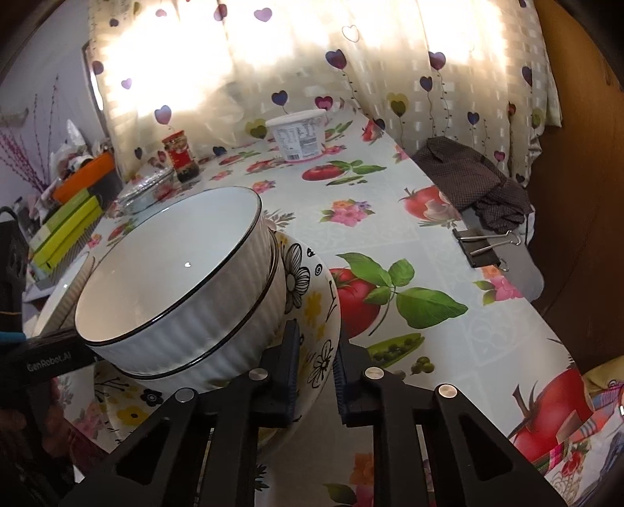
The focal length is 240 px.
- the dark cloth at pixel (472,183) range from camera (centimetres): 47
- depth reading for the point at (284,407) (centimetres): 7
- the binder clip at pixel (486,248) ↔ the point at (142,379) distance (centimetres): 26
- foreground pick, the point at (454,183) vs the binder clip at pixel (486,248): binder clip at pixel (486,248)
- d(the point at (454,183), the dark cloth at pixel (472,183)) (centimetres): 5
- depth offset the point at (471,105) relative to the point at (142,379) (centimetres): 44
